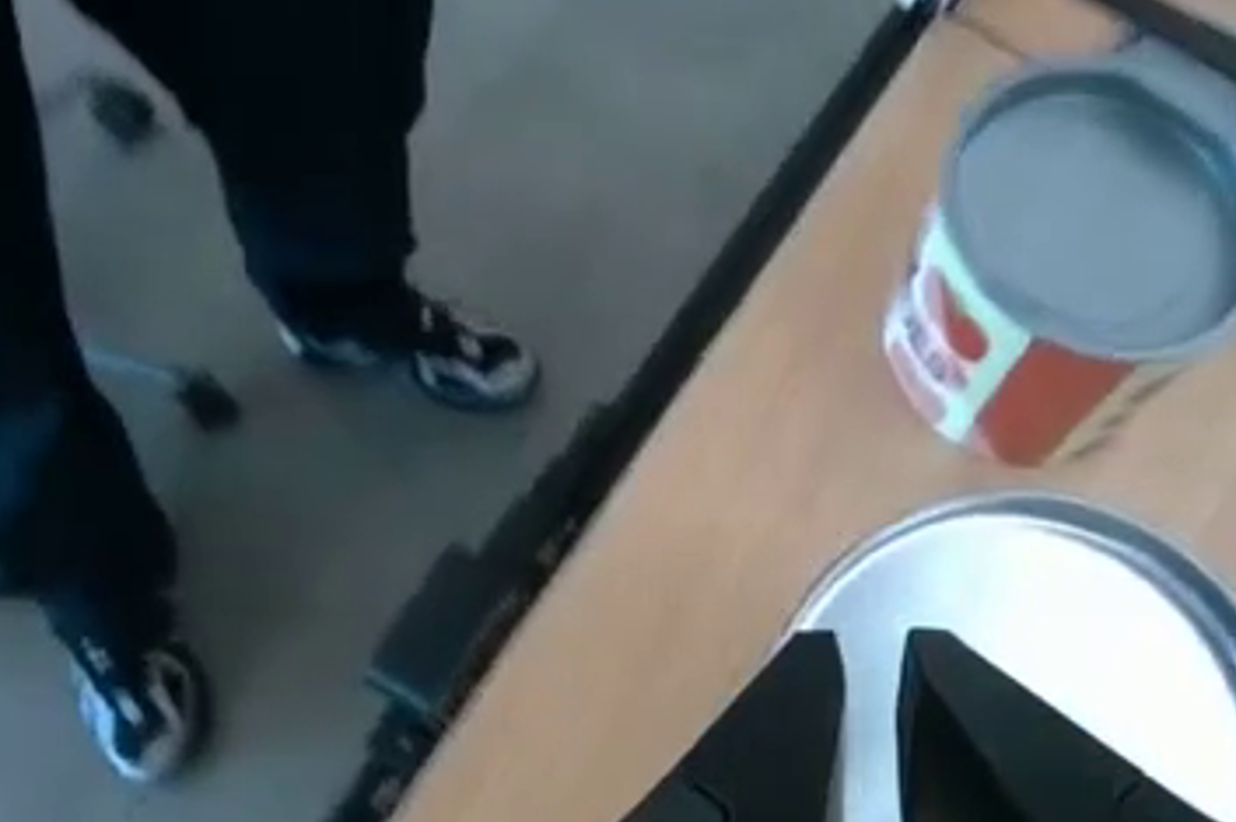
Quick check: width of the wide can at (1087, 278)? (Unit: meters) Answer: 0.057 meters.
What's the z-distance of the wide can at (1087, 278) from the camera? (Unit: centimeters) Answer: 20.4 centimeters.
